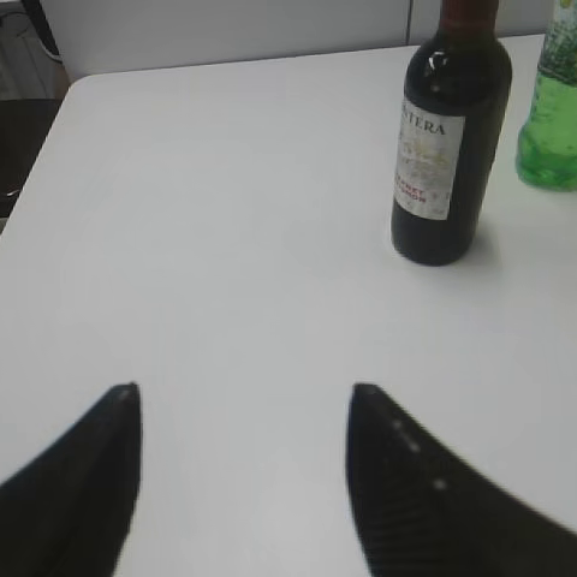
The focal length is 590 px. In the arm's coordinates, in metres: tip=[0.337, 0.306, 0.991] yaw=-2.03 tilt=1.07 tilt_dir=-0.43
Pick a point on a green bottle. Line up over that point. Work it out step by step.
Green bottle: pixel (567, 108)
Going straight down, the gripper lands: below the picture
Gap right in the picture ~ 0.239 m
Gap up in the picture ~ 0.330 m
Picture right, in the arm's axes = (cos(yaw), sin(yaw)) = (cos(-2.03), sin(-2.03)) = (-0.443, -0.896)
Picture up, in the arm's axes = (-sin(yaw), cos(yaw)) = (0.896, -0.443)
Move = gap right * picture right + gap up * picture up = 0.239 * (-0.443, -0.896) + 0.330 * (0.896, -0.443) = (0.190, -0.360) m
Goal = tip + move = (0.337, 0.306) + (0.190, -0.360) = (0.527, -0.054) m
Length of the move = sqrt(0.190**2 + (-0.360)**2) = 0.407 m
Lined up before moving (within 0.02 m)? 0.407 >= 0.02, so no
